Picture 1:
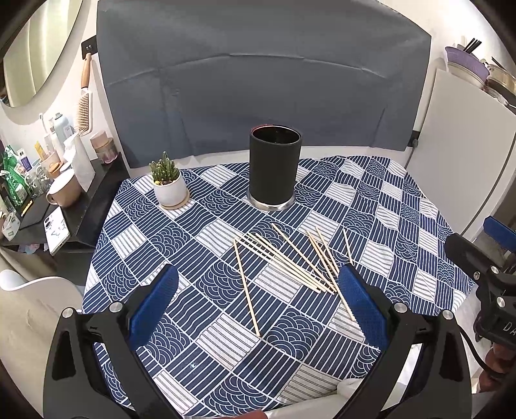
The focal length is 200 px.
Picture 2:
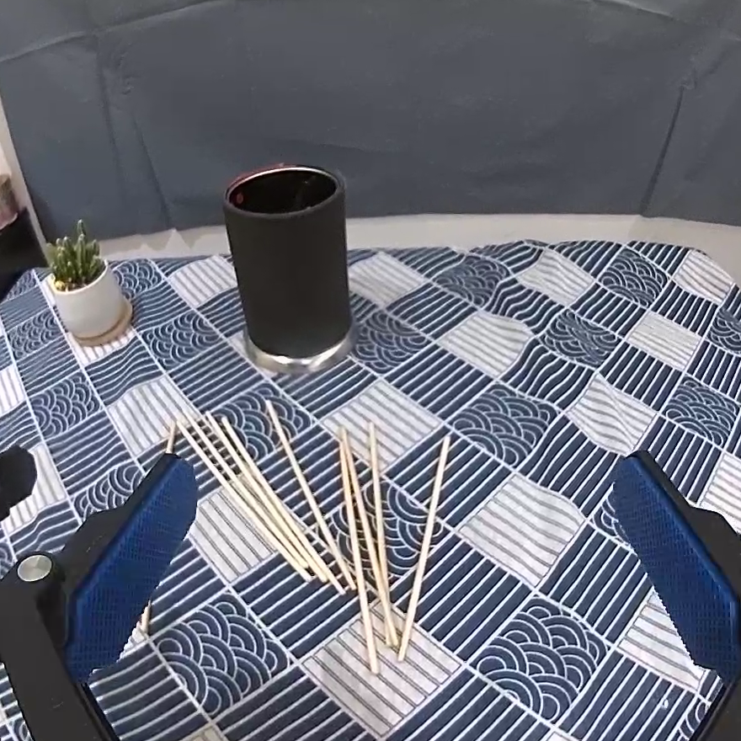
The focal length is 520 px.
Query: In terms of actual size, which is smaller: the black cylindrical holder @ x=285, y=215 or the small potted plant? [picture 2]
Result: small potted plant
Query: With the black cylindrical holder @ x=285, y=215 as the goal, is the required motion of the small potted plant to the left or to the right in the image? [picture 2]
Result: right
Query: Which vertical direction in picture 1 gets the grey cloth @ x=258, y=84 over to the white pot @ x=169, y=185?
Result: down
